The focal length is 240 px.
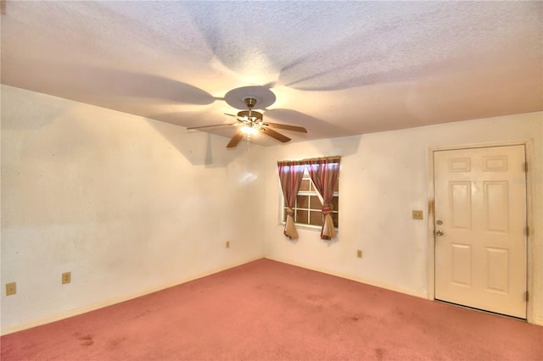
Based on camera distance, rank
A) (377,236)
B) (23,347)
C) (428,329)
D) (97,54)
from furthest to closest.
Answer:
(377,236) > (428,329) > (23,347) > (97,54)

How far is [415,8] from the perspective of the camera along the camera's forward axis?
123 cm

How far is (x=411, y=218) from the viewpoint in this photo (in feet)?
11.0

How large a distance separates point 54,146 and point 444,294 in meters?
4.87

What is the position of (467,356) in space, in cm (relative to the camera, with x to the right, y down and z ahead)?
(168, 151, 206)

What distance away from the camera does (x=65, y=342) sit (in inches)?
84.0

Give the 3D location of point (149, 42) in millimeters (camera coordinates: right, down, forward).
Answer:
(-774, -877, 1526)

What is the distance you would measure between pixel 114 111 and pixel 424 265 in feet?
14.6

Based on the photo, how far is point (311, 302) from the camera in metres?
2.99

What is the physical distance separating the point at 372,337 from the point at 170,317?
6.81 feet

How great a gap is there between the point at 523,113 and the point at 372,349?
301cm

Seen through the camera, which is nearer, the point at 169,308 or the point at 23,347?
the point at 23,347

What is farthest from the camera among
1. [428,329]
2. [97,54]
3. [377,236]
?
[377,236]

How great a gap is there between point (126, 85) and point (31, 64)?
24.7 inches

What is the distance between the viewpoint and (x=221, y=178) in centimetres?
416

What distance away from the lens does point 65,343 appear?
2123 millimetres

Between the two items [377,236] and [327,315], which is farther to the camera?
[377,236]

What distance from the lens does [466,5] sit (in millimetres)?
1213

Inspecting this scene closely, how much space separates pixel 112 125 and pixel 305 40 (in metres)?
2.56

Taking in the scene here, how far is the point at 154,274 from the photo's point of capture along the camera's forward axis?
128 inches

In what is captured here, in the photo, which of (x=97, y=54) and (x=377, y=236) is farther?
(x=377, y=236)

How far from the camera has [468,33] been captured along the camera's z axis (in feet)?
4.63

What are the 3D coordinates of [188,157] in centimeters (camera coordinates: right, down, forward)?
(-127, -36, 368)
